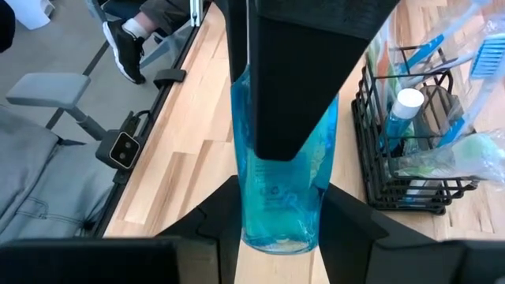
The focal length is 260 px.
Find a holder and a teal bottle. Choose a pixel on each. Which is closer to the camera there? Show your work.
Holder: at (387, 185), depth ≈ 24.0 cm
Teal bottle: at (282, 185), depth ≈ 8.5 cm
Depths: 8.5 < 24.0
Answer: teal bottle
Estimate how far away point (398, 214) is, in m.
0.287
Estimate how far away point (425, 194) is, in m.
0.246
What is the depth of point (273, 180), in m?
0.084
